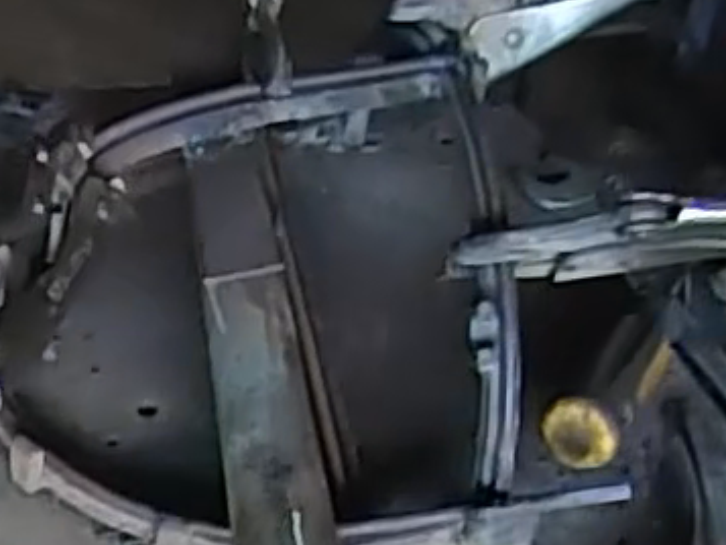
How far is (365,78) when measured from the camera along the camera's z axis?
44.9 centimetres

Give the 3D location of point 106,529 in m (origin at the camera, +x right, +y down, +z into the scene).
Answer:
(-0.087, 0.088, 0.432)

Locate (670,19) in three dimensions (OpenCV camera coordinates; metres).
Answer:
(0.173, -0.143, 0.712)

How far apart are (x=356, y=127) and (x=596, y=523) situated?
23.8 centimetres

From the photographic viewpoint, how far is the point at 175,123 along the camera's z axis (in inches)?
17.38

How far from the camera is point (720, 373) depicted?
527mm

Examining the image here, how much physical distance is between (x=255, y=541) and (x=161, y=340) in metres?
0.141

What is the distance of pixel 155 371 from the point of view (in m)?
0.492

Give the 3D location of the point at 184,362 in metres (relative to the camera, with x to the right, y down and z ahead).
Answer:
(-0.070, 0.035, 0.495)

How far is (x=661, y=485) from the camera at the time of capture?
47.8 cm

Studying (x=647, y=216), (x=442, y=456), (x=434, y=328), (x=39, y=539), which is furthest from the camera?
(x=434, y=328)

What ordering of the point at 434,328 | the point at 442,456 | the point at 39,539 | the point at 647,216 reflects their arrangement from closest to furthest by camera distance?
the point at 647,216 → the point at 39,539 → the point at 442,456 → the point at 434,328

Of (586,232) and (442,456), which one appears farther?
(442,456)

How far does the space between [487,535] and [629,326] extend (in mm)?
119

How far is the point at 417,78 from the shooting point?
0.450 m

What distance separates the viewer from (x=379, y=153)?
2.055 ft

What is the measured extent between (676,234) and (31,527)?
23.5 centimetres

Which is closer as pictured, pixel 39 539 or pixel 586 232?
pixel 586 232

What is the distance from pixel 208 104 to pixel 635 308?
0.189 meters

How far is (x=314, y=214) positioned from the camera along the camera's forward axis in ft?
1.868

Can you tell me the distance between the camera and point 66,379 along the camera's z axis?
1.587ft

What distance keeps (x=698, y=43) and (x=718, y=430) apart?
29.3cm

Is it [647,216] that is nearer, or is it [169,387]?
[647,216]
